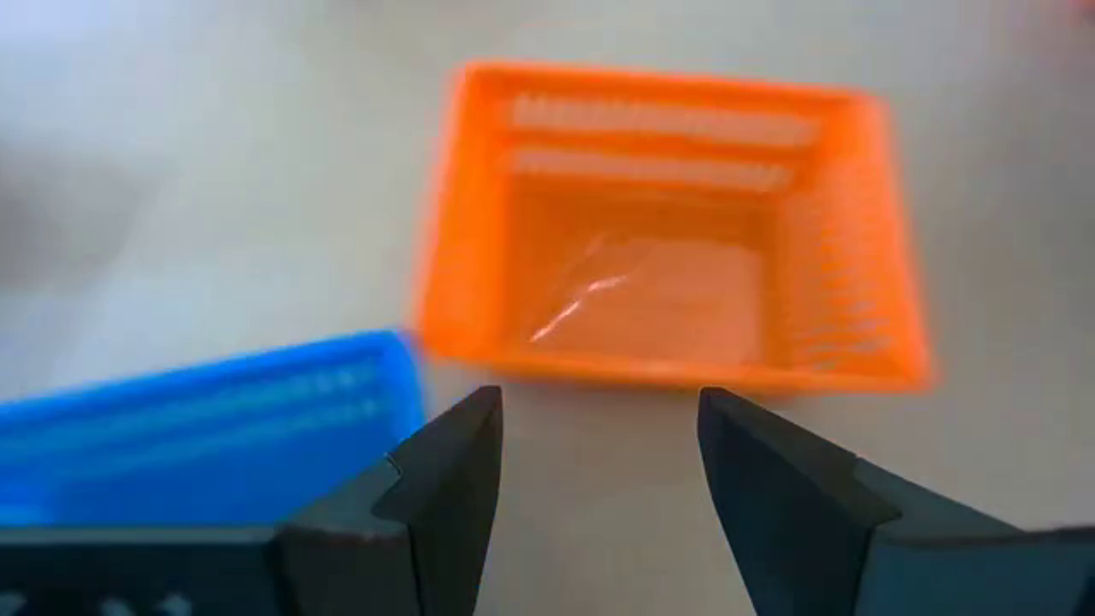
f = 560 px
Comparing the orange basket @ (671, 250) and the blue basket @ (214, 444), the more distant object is the orange basket.
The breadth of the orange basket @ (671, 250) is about 15 cm.
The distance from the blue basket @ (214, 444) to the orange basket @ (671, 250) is 19 cm.
